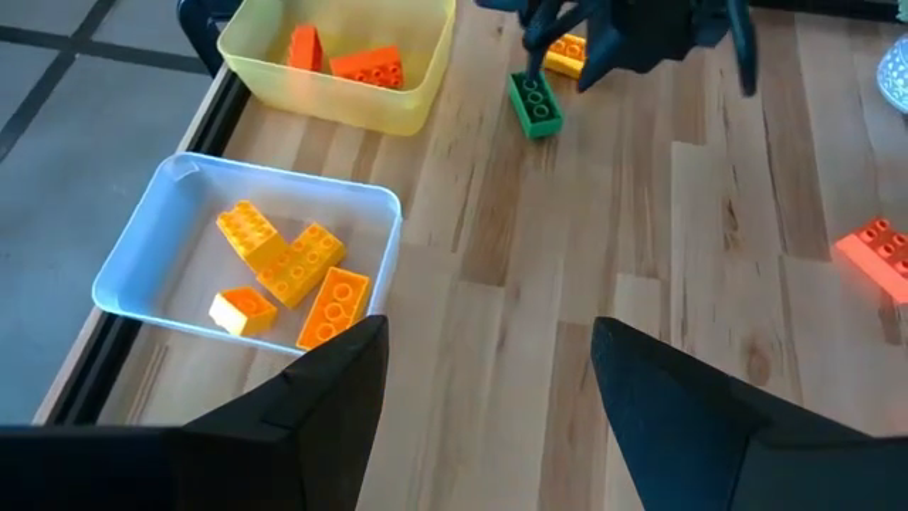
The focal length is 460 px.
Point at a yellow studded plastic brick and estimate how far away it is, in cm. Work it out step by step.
Position in the image: (291, 276)
Opposite edges: (273, 294), (331, 236)
Apparent size = sqrt((331 - 273)**2 + (294 - 236)**2) = 82 px
True size ~ 6.2 cm
Distance = focal length * true size / apparent size = 460 * 6.2 / 82 = 34.8 cm
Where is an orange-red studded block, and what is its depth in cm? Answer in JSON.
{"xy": [874, 247], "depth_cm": 36.8}
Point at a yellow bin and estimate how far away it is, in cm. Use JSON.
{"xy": [361, 26], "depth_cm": 47.7}
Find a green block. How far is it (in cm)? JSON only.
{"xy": [531, 94], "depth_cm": 42.7}
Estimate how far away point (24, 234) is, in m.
1.334
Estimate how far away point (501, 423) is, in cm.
33.0
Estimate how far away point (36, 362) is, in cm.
118.2
